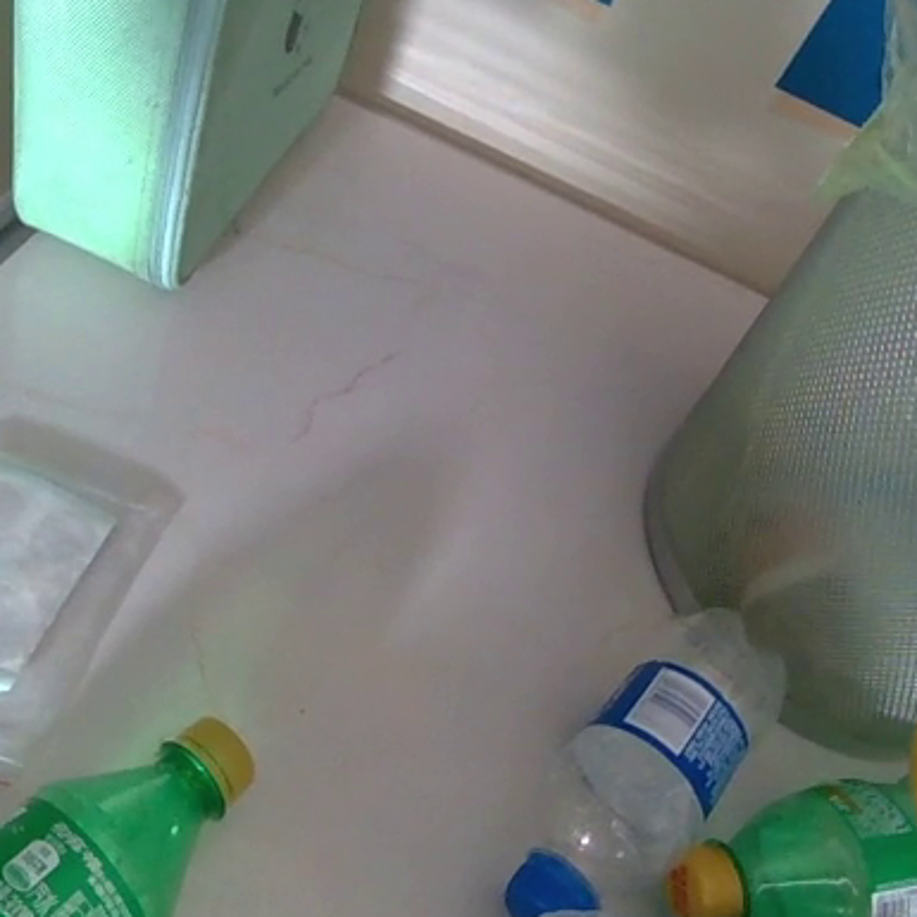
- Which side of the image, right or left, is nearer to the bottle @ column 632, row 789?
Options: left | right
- right
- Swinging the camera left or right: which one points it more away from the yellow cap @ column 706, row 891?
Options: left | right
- left
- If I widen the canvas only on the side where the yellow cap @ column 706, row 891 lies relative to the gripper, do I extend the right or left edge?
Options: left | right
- right
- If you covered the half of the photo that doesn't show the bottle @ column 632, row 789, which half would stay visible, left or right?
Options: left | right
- right
